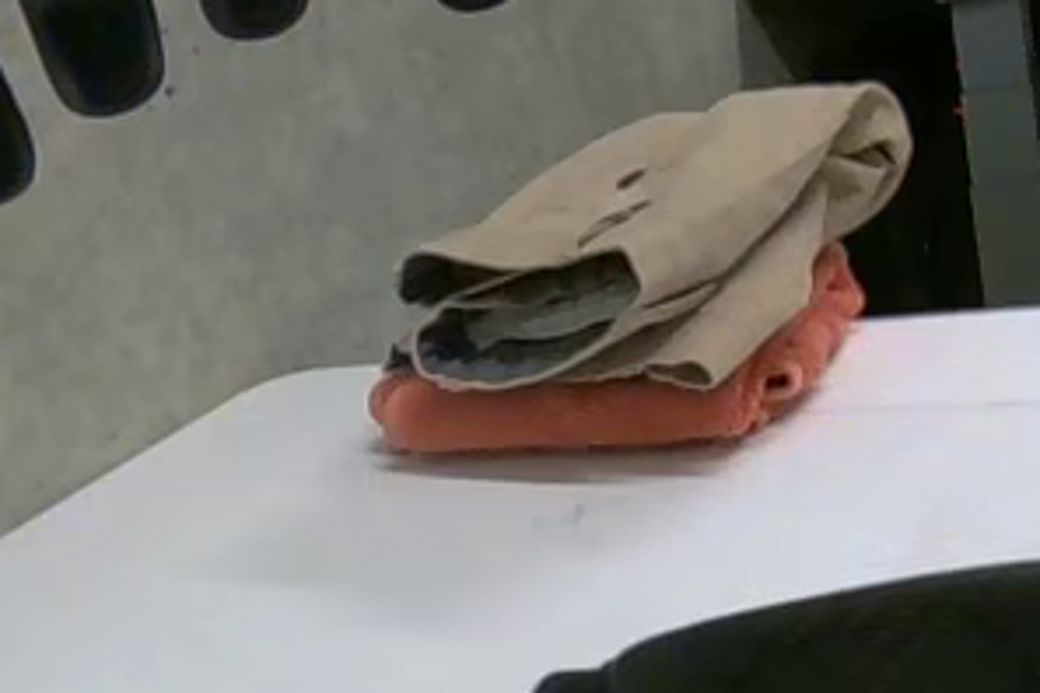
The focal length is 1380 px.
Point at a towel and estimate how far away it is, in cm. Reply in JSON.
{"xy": [656, 257], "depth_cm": 57.3}
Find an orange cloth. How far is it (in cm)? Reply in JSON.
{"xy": [421, 414], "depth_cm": 69.3}
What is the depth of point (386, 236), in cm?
112.3
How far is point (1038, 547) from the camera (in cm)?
48.0
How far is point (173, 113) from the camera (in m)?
0.933
